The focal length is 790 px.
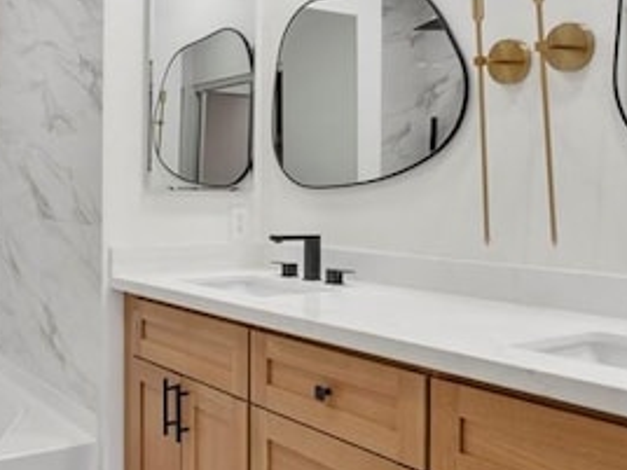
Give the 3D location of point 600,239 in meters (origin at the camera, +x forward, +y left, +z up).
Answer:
(1.92, -0.63, -0.01)

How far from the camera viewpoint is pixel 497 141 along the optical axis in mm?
2126

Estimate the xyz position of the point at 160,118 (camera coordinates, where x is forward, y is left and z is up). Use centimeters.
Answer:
(260, 52, 39)

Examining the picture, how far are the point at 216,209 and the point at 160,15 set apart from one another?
27.5 inches

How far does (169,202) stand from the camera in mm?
2658

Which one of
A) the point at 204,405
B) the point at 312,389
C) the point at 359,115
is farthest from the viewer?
the point at 359,115

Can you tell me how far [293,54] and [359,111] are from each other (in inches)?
14.2

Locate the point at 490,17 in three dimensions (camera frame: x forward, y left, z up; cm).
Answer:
(213, -45, 57)

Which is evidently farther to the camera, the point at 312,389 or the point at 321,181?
the point at 321,181

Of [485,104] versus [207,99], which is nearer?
[485,104]

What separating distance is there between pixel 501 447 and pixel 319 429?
47 centimetres

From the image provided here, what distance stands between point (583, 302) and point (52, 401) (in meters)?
1.89

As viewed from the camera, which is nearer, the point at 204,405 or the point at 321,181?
the point at 204,405

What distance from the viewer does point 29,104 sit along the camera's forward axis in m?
3.05

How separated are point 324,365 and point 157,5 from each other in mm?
1434

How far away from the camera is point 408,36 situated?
2.34 metres

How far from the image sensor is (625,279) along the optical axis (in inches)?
73.2

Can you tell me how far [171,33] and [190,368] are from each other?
114cm

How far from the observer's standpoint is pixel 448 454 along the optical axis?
4.82 feet

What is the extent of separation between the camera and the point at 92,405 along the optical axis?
2588 millimetres

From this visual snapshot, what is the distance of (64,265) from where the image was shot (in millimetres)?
2777

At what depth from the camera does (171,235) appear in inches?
105

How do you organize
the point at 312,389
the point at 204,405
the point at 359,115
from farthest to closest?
the point at 359,115 > the point at 204,405 > the point at 312,389
